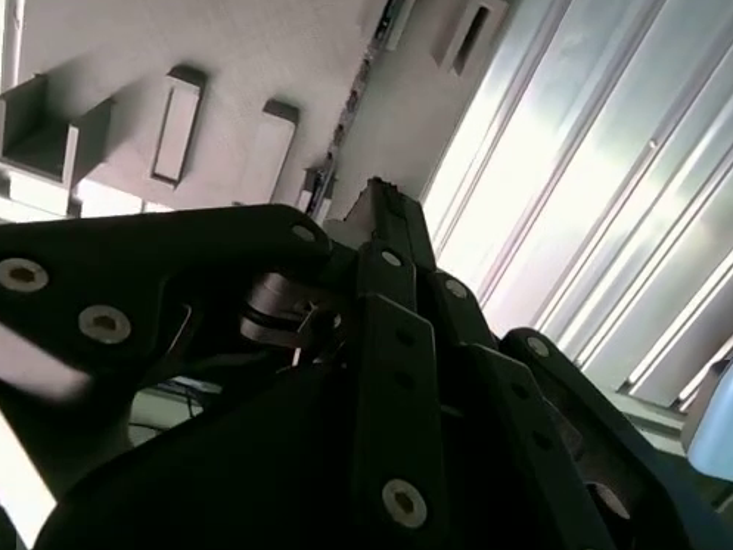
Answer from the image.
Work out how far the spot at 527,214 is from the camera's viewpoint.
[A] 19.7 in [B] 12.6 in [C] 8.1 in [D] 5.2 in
B

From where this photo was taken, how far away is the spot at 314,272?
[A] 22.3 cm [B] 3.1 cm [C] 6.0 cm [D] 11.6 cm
D

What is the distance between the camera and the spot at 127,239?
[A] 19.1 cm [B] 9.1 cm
B

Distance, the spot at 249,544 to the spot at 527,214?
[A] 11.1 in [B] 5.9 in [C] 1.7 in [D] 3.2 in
A

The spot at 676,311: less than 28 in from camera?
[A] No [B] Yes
B

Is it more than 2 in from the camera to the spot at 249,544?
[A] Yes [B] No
A

